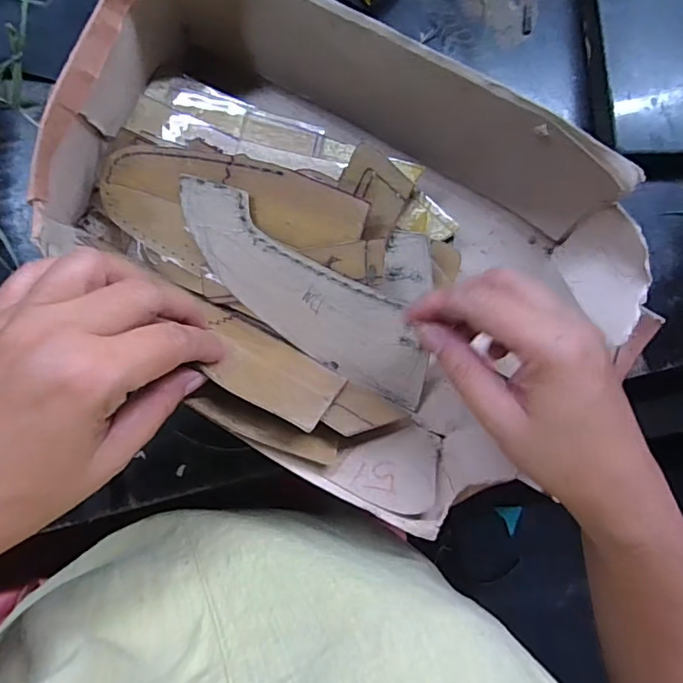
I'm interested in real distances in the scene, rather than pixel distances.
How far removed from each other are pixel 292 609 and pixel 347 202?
0.678 feet

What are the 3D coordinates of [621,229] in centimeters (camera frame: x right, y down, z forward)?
(16.4, -6.6, 30.3)

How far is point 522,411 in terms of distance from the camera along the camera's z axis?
9.43 inches

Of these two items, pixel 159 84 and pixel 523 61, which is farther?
pixel 523 61

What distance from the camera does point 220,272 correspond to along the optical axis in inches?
12.41

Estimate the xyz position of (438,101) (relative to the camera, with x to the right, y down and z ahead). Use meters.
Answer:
(0.054, -0.135, 0.285)

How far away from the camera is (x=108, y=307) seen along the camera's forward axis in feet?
0.684

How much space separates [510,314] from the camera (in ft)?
0.774

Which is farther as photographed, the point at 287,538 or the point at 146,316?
the point at 287,538

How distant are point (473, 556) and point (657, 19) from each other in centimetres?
52.3

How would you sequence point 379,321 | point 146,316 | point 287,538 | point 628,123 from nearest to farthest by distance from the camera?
point 146,316 → point 287,538 → point 379,321 → point 628,123

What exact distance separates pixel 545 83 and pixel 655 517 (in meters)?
0.301

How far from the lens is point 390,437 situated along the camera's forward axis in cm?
32.5

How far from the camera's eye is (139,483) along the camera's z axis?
0.330 meters

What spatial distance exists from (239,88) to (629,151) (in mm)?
270

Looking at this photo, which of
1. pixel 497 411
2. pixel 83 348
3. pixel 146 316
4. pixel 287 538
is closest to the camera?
pixel 83 348

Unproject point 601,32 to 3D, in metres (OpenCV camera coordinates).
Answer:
(0.182, -0.217, 0.356)

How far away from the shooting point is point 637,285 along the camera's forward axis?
30.5 cm

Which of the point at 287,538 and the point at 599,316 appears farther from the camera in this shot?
the point at 599,316

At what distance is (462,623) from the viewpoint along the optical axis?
219mm

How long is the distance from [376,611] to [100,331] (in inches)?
6.41

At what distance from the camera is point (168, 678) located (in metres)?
0.227

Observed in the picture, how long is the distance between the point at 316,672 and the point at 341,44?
301 millimetres
